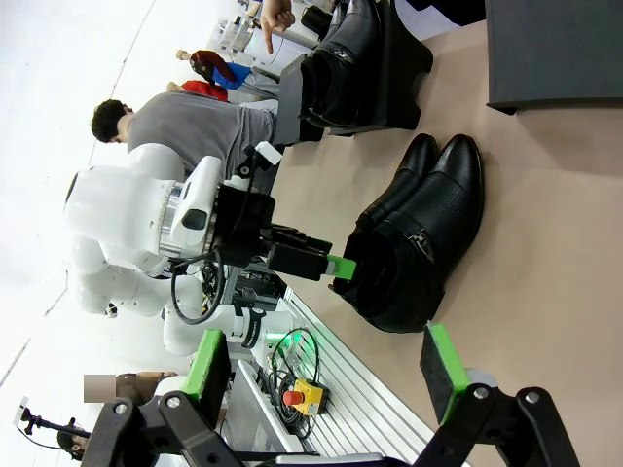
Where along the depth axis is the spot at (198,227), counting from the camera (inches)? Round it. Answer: Maybe 13in.
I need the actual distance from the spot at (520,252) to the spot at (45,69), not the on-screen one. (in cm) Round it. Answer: My estimate is 373cm.
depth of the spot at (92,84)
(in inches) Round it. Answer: About 101in.
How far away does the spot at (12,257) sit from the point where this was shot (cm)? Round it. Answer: The spot at (12,257) sits about 265cm away.
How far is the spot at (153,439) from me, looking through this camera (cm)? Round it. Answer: I'd estimate 9cm.
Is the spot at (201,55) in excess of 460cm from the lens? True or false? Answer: False.
